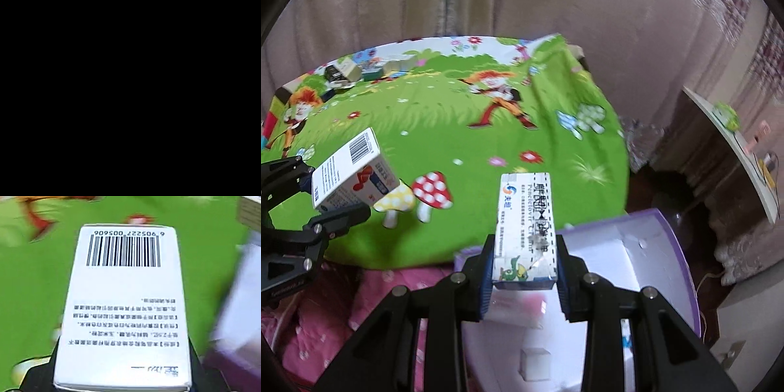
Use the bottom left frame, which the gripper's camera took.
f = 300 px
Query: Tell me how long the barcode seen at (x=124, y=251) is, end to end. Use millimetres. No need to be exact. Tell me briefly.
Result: 26 mm, roughly.
